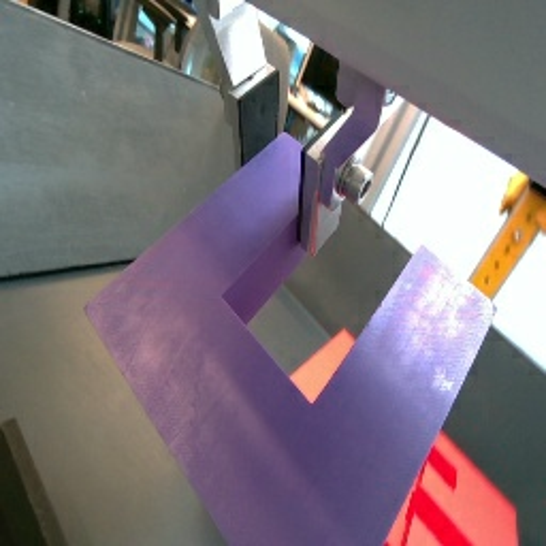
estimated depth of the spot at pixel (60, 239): 340 mm
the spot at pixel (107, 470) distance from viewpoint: 241 mm
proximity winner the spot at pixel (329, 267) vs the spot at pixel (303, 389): the spot at pixel (303, 389)
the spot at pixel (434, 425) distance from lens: 138 mm
